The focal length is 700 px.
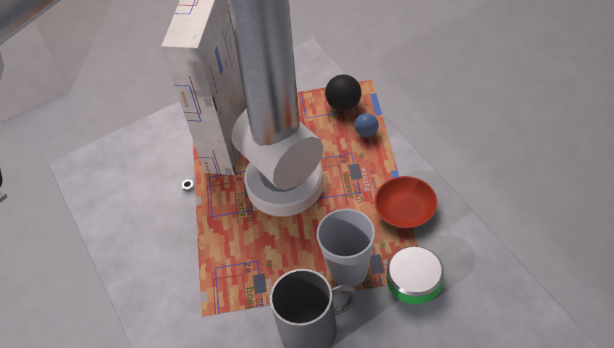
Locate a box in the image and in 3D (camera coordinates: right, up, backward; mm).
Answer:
[206, 79], at (-149, 141, -1043)

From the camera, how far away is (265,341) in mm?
1040

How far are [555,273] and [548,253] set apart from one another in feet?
0.22

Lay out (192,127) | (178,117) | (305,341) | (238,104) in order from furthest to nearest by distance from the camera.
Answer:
(178,117)
(238,104)
(192,127)
(305,341)

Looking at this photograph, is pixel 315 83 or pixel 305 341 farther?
pixel 315 83

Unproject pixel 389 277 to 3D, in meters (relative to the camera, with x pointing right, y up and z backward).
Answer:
(0.124, -0.154, -1.046)

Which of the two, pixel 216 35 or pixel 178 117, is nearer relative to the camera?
pixel 216 35

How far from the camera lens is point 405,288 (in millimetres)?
1031

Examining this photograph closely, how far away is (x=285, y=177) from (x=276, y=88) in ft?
0.55

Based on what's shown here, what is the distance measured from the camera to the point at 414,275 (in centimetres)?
104.3

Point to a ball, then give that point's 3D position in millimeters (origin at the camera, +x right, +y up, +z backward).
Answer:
(366, 125), at (104, 85, -1224)

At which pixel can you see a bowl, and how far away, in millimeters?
(405, 201), 1160 millimeters

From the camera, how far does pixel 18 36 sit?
7.656ft

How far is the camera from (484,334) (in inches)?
39.97

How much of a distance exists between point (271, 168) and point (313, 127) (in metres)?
0.24

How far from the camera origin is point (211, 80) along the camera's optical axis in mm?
1067

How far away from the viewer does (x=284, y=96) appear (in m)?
0.99

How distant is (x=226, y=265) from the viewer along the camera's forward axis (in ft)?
3.68

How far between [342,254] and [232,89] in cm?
33.3

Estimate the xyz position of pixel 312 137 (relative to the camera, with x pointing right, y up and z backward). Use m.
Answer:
(0.008, 0.056, -1.072)
